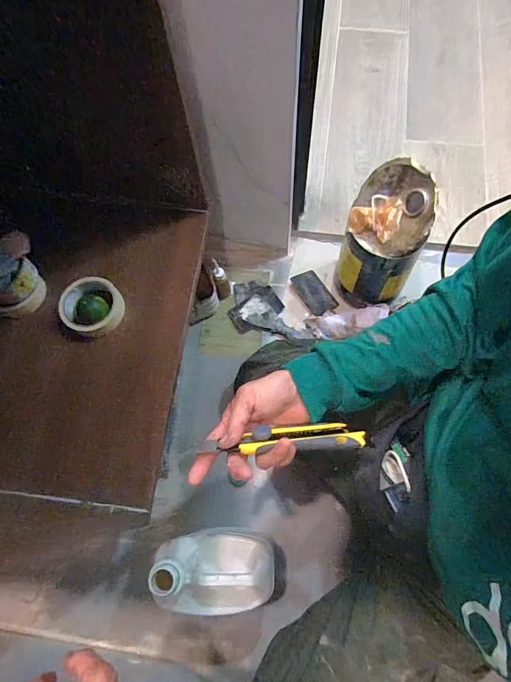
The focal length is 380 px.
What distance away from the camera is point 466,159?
3.677 feet

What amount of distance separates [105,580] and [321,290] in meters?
0.79

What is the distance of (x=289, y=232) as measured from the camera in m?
0.96

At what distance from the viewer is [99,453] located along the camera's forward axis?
0.73 meters

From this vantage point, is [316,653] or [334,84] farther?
[334,84]

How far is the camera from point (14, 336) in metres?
0.68

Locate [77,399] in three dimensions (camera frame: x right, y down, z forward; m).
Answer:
(-0.346, 0.122, 0.742)

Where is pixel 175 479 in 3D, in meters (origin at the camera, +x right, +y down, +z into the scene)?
(-0.165, 0.297, 0.770)

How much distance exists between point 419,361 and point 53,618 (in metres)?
0.81

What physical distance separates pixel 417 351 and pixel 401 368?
0.086 ft

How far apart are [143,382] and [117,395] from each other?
6.0 cm

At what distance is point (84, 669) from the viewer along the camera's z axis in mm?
320

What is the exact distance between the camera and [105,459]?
2.397 feet

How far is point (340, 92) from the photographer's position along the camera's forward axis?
1.17m

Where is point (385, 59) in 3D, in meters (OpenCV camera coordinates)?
(0.388, -0.812, 1.223)

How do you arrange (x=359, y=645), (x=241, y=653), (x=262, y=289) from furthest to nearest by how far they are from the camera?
(x=262, y=289), (x=241, y=653), (x=359, y=645)

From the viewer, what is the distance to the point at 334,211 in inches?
40.22

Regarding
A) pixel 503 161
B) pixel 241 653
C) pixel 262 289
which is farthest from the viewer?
pixel 503 161

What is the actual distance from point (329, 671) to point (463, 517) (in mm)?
279

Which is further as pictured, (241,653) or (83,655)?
(241,653)

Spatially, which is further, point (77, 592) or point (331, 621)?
point (77, 592)

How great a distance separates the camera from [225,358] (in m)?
0.89

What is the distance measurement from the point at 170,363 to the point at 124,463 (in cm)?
23.0
